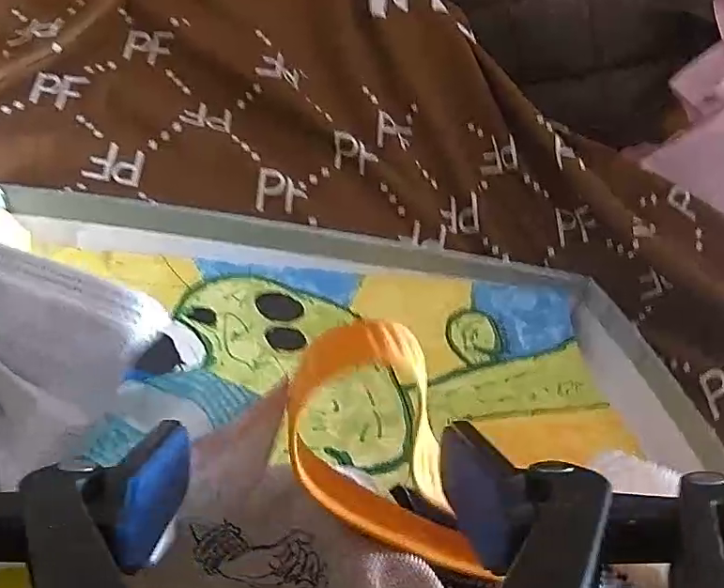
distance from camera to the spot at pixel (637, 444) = 34.7 cm
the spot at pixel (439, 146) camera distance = 48.7 cm
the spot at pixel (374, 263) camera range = 39.5 cm
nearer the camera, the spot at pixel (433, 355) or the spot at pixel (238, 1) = the spot at pixel (433, 355)
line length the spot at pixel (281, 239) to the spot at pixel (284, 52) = 16.9 cm
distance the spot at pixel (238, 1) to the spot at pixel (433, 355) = 29.9 cm
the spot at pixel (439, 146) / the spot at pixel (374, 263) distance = 13.5 cm
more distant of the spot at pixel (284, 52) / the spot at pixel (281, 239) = the spot at pixel (284, 52)
